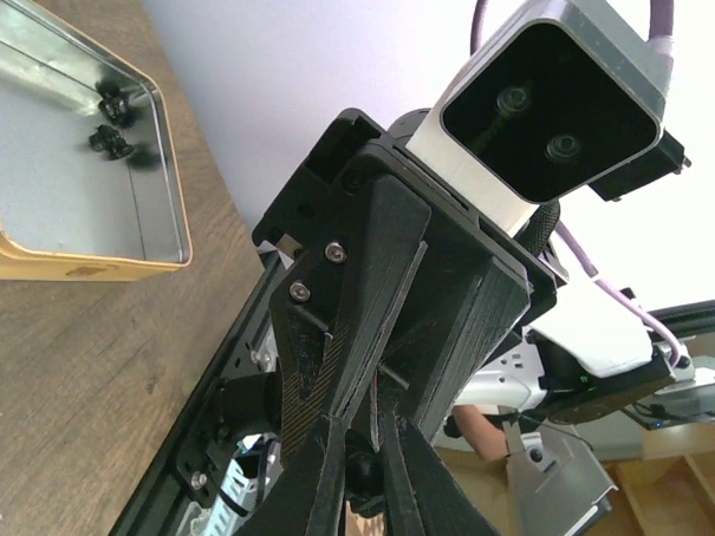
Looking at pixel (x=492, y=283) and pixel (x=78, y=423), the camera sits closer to pixel (x=492, y=283).
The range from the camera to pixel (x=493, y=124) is 12.9 centimeters.
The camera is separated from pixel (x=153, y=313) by 44.4 centimeters.
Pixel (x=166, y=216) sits 43.7 centimeters from the camera.
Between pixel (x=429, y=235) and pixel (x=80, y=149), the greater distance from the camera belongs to pixel (x=80, y=149).
